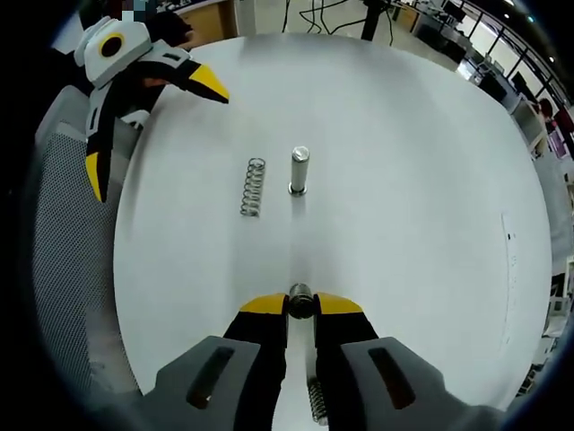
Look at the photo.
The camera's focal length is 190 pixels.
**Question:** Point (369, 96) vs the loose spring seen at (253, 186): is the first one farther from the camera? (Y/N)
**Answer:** Y

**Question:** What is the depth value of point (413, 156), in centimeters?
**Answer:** 18.4

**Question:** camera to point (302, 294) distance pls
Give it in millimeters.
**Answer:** 114

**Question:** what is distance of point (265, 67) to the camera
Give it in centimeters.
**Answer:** 23.1

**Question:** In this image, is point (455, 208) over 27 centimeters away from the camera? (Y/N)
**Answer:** N

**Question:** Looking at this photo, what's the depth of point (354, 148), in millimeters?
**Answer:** 183

